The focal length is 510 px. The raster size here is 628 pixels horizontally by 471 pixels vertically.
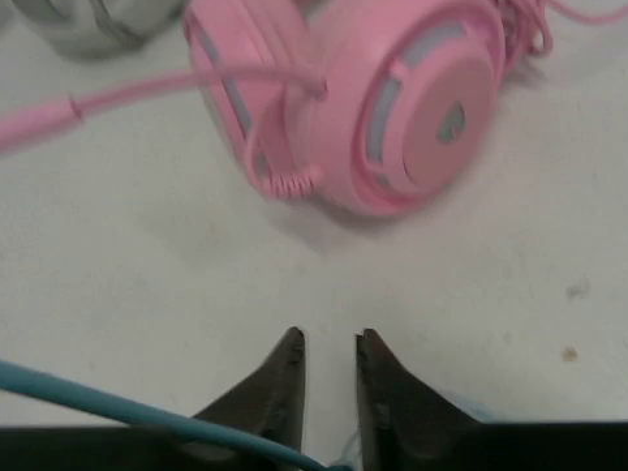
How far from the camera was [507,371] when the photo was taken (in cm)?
20.1

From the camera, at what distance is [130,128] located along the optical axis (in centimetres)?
36.5

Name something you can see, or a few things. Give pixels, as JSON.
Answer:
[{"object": "thin light-blue cable", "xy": [71, 394]}]

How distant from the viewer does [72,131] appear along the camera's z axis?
390mm

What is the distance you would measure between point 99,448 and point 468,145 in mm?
210

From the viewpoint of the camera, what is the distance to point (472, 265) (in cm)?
22.7

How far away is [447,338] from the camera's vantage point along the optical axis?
0.216 meters

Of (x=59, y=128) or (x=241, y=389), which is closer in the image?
(x=241, y=389)

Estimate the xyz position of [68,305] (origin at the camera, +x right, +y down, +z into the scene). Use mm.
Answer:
(-146, 42, 309)

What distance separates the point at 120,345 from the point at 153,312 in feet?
0.082

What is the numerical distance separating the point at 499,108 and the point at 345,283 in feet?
0.391

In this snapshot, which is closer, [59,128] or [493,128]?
[59,128]

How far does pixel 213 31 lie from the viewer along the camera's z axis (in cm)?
21.3

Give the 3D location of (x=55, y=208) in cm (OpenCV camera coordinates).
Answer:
(-17.6, -1.8, 35.6)

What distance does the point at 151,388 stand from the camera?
260mm

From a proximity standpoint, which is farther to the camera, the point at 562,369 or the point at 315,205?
the point at 315,205

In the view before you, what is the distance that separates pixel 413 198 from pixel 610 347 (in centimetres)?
10.0

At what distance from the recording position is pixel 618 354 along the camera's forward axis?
18.9 cm
